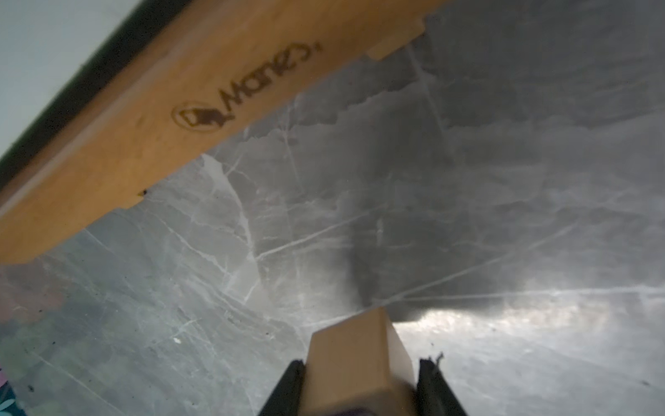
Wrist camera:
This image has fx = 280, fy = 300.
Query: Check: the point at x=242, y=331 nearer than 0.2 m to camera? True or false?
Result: true
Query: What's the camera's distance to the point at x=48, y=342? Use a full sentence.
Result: In this image, the depth of the point at x=48, y=342 is roughly 0.247 m.
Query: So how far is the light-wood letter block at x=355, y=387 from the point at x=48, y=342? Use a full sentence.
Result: The point at x=48, y=342 lies at a distance from the light-wood letter block at x=355, y=387 of about 0.304 m.
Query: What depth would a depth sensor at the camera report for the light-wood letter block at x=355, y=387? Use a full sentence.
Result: The camera sees the light-wood letter block at x=355, y=387 at a depth of 0.075 m.
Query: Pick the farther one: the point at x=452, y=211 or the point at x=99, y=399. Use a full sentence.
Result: In terms of distance to the camera, between the point at x=452, y=211 and the point at x=99, y=399 the larger belongs to the point at x=99, y=399.
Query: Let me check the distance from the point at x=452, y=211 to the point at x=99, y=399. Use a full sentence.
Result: The estimated distance from the point at x=99, y=399 to the point at x=452, y=211 is 0.310 m.
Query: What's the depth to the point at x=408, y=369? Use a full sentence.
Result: The z-distance from the camera to the point at x=408, y=369 is 0.091 m.
